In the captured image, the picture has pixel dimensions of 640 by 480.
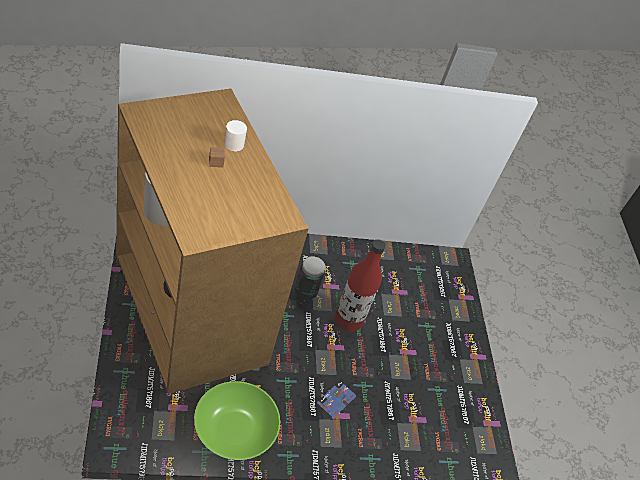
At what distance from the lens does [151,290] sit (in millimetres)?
1769

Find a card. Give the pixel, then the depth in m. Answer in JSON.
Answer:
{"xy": [336, 399], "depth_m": 1.885}

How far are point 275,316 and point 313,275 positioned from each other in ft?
0.851

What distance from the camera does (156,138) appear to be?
5.280 feet

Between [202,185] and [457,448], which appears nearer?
[202,185]

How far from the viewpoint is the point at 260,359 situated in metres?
1.871

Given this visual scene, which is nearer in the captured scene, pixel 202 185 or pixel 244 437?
pixel 202 185

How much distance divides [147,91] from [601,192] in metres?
2.688

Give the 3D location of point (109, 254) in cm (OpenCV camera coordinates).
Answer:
(-80.5, 5.5, 306.9)

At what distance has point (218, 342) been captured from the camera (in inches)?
67.92

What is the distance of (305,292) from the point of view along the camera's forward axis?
202.9 centimetres

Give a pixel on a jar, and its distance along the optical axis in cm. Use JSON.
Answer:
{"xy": [310, 278], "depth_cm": 198.6}

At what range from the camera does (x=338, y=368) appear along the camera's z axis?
194.3cm

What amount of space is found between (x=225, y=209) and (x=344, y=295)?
52.6 centimetres

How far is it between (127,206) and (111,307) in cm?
24.8

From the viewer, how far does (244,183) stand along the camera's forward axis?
5.178 ft

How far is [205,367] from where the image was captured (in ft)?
5.861

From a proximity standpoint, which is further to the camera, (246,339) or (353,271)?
(353,271)

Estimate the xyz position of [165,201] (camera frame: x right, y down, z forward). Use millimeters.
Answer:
(-290, -72, 1508)
